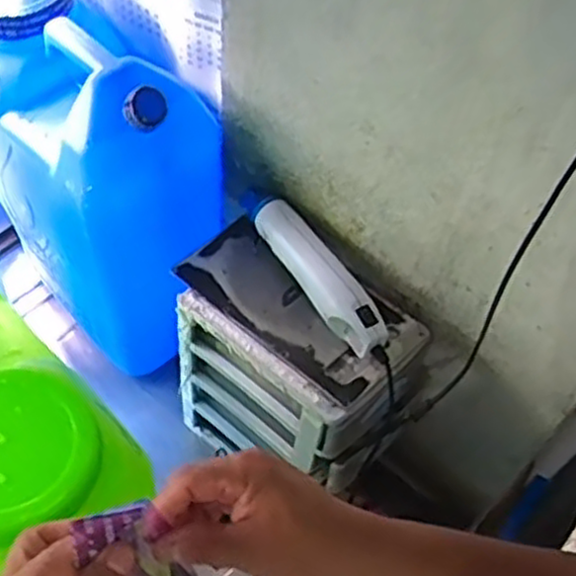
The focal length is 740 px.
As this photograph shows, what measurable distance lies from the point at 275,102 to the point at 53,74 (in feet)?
0.86

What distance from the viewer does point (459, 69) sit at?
1.915 ft

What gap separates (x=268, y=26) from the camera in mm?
693

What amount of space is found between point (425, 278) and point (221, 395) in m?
0.26

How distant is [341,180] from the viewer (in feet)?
2.45

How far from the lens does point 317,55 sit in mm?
676

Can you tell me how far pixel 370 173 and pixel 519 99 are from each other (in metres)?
0.17

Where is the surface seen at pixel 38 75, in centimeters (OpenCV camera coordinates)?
(-27.5, -23.1, 82.7)

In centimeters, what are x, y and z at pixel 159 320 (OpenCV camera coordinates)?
(-15.2, 3.9, 87.0)

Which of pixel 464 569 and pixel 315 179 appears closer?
pixel 464 569

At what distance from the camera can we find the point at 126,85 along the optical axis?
0.73 metres

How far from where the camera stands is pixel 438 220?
69.6 cm

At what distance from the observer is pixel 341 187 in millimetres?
750

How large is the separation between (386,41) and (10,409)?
0.40 m

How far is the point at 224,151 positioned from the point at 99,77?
0.16 metres

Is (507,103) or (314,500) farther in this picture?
(507,103)

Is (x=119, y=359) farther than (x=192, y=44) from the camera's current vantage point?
Yes

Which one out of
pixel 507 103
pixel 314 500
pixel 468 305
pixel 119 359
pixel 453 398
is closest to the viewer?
pixel 314 500

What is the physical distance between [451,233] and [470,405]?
215mm

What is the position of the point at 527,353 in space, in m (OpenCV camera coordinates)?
(0.220, 0.064, 0.720)

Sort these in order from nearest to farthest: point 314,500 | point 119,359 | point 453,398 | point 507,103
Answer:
point 314,500
point 507,103
point 453,398
point 119,359

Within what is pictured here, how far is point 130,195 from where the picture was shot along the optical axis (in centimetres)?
76.2

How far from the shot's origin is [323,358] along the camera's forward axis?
73.9 centimetres
